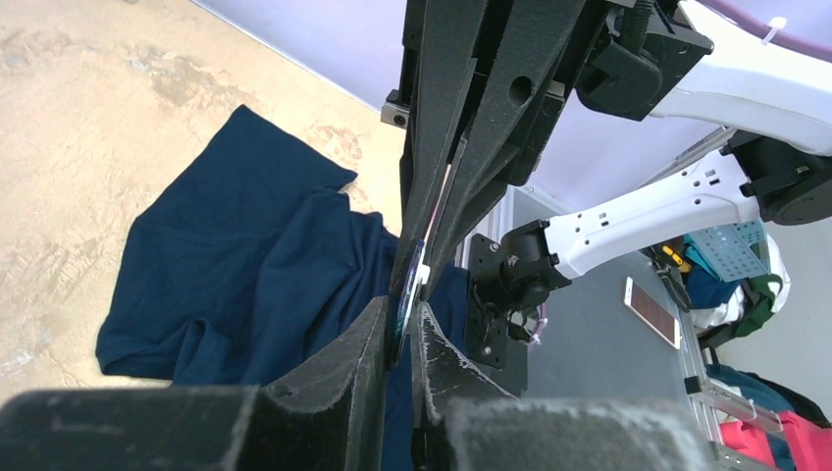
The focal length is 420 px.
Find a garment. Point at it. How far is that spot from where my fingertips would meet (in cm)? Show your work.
Where the fingertips would meet: at (400, 307), depth ~ 14.8 cm
Garment: at (255, 265), depth ~ 44.7 cm
Ahead = object depth - fingertip depth = 44.7 - 14.8 = 29.9 cm
Right of the fingertips ~ -16.8 cm
Down from the fingertips ~ 0.6 cm
Distance = sqrt(ahead**2 + right**2 + down**2) = sqrt(29.9**2 + (-16.8)**2 + 0.6**2) = 34.3 cm
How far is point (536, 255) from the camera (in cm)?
49.7
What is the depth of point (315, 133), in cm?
58.7
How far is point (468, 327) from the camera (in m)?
0.56
